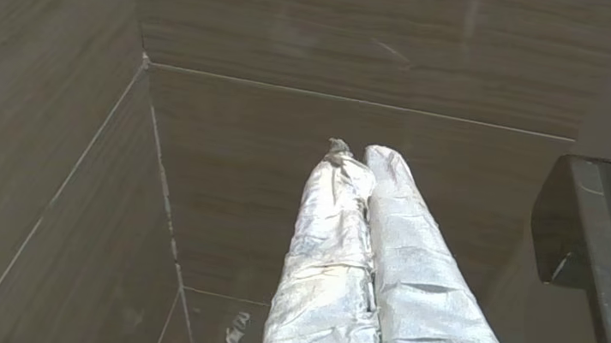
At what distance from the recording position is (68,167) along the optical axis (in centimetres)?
35.4

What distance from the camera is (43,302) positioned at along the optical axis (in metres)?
0.34

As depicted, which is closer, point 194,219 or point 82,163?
point 82,163

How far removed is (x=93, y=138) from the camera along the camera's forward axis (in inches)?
14.87

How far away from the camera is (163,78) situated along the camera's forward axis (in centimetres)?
42.4

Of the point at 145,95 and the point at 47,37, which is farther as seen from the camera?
the point at 145,95

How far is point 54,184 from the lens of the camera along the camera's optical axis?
33.9cm

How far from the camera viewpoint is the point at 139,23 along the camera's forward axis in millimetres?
400

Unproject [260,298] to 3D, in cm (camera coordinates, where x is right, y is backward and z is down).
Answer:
(-5.3, -63.9, 14.8)

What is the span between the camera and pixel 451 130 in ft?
1.42

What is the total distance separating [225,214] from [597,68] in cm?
33.7

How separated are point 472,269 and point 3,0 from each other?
459mm

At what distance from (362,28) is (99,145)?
0.647 ft

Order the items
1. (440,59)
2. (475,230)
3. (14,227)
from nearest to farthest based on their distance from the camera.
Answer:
(14,227) → (440,59) → (475,230)

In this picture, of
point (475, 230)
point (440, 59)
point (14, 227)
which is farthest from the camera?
point (475, 230)

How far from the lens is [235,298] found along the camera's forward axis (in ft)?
2.12

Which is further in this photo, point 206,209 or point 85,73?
point 206,209

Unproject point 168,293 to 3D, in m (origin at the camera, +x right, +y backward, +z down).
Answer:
(-0.150, -0.602, 0.135)

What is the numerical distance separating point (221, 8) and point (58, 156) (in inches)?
5.60

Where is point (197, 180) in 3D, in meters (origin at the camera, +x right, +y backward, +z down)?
(-0.098, -0.506, 0.009)

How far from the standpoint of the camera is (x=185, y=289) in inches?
25.63

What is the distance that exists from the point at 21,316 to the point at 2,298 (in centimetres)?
2.8

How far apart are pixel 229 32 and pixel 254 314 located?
0.39m
